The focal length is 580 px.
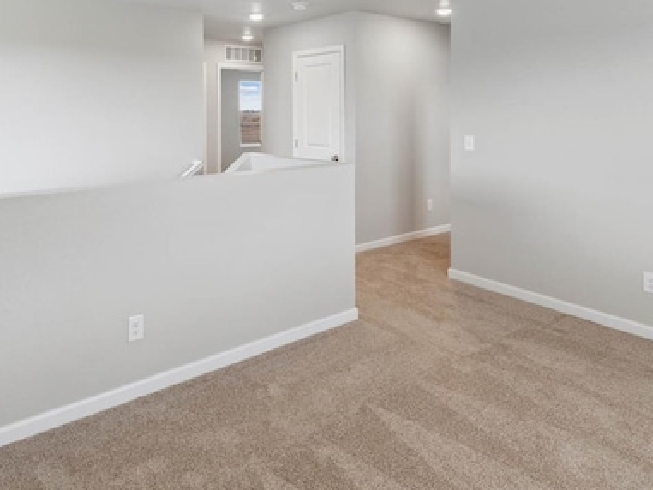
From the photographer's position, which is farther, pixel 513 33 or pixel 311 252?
pixel 513 33

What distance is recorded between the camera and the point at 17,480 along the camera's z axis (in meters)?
2.21

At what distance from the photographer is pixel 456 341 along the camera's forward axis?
12.4 ft

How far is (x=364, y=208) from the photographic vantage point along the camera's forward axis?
240 inches

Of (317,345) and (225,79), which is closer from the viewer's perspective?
(317,345)

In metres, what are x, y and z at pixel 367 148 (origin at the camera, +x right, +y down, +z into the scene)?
(0.41, -0.99, 5.97)

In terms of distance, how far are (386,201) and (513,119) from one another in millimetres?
1973

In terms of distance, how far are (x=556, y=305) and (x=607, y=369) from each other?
39.9 inches

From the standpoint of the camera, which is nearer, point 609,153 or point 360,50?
point 609,153

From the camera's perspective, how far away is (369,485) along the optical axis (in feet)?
7.49

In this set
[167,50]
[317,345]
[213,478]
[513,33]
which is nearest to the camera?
[213,478]

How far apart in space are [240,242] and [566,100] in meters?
2.54

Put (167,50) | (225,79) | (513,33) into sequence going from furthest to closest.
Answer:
(225,79) → (167,50) → (513,33)

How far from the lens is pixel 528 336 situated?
12.8ft

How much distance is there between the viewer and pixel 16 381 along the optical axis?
245 centimetres

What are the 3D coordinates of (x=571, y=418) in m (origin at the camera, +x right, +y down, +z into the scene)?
(1.13, 0.81, 2.88)

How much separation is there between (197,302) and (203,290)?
71 mm

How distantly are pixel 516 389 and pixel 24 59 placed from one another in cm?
430

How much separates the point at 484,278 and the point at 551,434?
2.32 m

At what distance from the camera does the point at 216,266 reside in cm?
319

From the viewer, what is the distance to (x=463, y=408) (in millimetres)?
2925

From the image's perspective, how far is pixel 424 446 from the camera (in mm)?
2581

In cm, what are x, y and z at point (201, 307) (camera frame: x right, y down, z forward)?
(-69, 34, 315)
